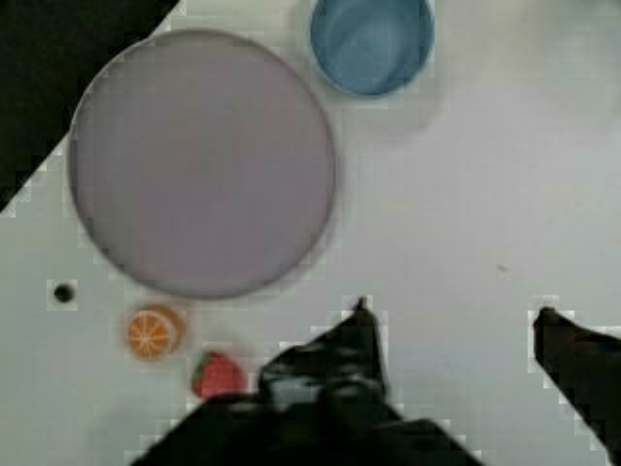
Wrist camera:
Please verify whether the lens is less than 20 cm from the point at (301, 414). (yes/no)
yes
Which of the point at (210, 435) or the point at (80, 369) is the shorter distance from the camera?
point at (210, 435)
Report the depth value at the point at (282, 123). [cm] Number only.
51.5
